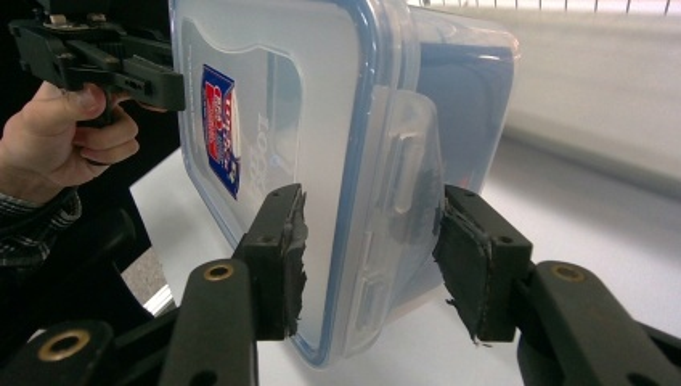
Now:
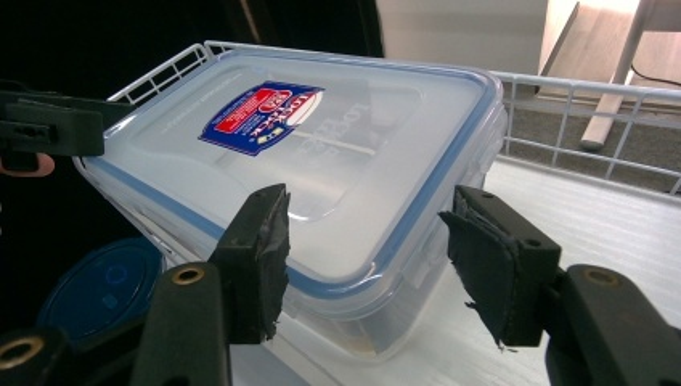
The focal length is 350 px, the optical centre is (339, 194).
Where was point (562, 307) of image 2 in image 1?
on the gripper
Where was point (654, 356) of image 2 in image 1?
on the gripper
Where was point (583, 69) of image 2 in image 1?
out of view
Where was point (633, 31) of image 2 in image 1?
out of view
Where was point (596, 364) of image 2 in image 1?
on the gripper
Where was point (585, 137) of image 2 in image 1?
out of view
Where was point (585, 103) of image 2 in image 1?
out of view
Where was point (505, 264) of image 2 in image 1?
on the gripper
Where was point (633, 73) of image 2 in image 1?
out of view
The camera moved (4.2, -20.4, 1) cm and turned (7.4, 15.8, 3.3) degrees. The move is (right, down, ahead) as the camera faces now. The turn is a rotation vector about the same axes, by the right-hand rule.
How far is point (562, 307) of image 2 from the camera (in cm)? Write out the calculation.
Match in image 1: it moves with the camera, so can't triangulate
Depth by eye ≈ 6.7 cm
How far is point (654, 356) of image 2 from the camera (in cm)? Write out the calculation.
Match in image 1: it moves with the camera, so can't triangulate
Depth by eye ≈ 5.1 cm
